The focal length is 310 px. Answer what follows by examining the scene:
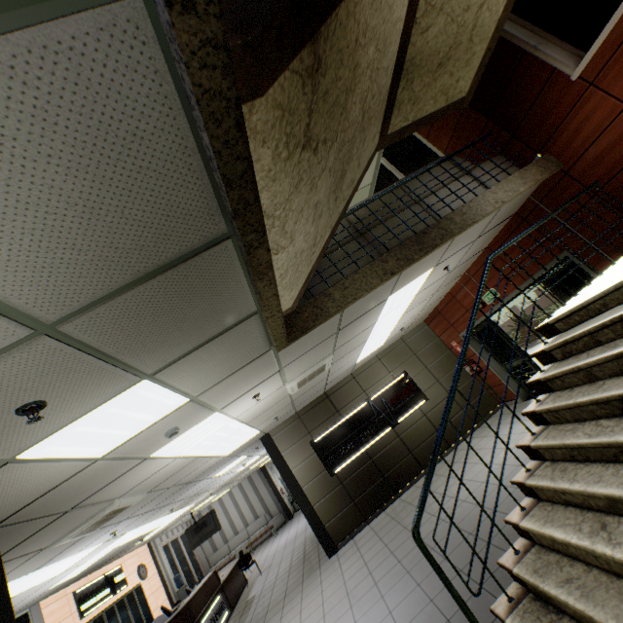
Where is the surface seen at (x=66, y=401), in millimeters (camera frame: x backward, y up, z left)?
(-1993, -576, 1567)

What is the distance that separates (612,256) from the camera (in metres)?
4.70

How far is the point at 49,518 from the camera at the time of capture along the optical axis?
3512 mm

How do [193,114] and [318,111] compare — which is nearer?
[193,114]

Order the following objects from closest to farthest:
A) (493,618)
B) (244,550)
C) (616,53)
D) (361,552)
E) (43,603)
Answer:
(493,618) < (616,53) < (361,552) < (43,603) < (244,550)

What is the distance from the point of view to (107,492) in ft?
13.3

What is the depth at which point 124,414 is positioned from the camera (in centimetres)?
261

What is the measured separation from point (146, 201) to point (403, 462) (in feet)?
29.7

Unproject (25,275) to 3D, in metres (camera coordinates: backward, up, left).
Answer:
(-1.20, 0.14, 1.10)

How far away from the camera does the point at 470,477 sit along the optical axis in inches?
242

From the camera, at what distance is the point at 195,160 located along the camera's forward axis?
1246 mm

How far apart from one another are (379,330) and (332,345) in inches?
74.3

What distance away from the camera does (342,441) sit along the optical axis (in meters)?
8.53

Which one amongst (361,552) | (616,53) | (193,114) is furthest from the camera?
(361,552)

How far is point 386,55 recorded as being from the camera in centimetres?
319

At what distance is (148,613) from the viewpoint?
1036 cm

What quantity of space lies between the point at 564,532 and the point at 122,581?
14335mm

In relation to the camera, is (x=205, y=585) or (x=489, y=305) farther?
(x=205, y=585)

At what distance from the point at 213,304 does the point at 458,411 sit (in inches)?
352

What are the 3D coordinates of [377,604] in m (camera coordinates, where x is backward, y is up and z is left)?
(-4.44, -4.18, -0.94)

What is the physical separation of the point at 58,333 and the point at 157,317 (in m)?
0.47

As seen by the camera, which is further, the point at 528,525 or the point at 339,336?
the point at 339,336

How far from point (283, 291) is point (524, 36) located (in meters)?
4.90
